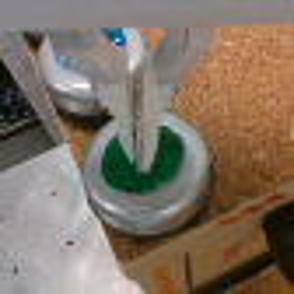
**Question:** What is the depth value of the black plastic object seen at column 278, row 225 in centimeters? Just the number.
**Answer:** 25.7

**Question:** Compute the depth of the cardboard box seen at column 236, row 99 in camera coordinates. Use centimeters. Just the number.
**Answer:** 23.8

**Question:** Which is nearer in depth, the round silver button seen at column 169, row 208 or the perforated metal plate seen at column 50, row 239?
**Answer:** round silver button

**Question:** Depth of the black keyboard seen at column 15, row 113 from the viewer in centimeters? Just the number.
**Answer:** 171.8

